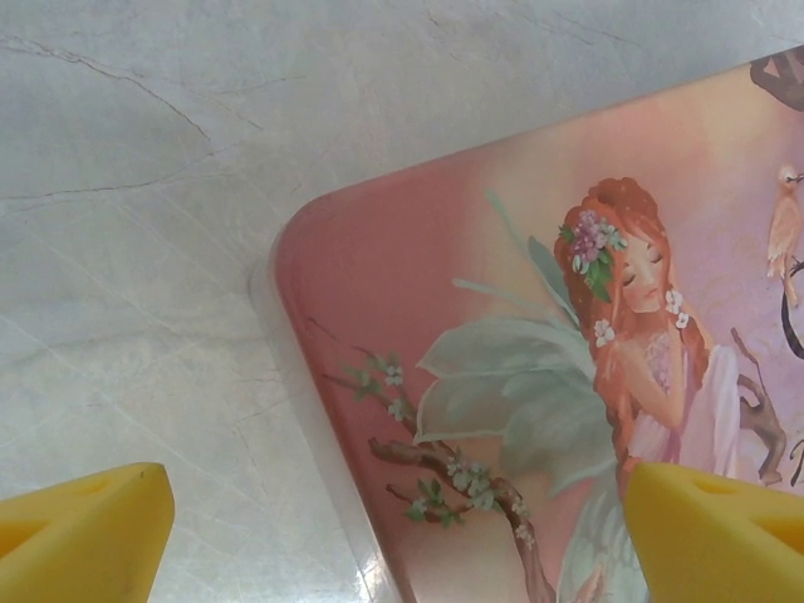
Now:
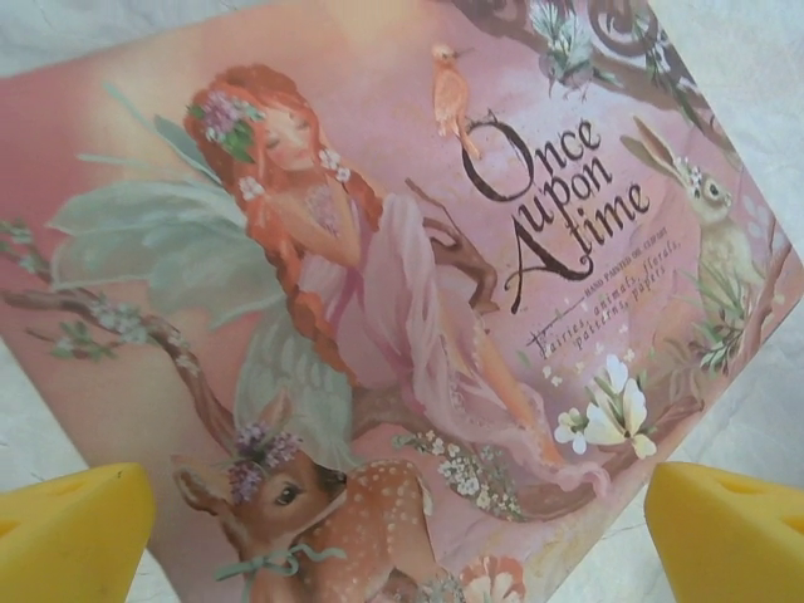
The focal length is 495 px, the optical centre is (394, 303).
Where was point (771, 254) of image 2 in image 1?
out of view
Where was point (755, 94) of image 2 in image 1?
out of view
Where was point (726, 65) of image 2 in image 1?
out of view
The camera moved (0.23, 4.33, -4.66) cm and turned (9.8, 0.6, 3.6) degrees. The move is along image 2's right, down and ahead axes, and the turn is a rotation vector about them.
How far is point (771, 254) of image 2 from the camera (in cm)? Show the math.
In image 1: out of view, so can't triangulate
Estimated depth ≈ 19.5 cm
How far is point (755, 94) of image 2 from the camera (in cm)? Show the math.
In image 1: out of view, so can't triangulate
Estimated depth ≈ 36.5 cm
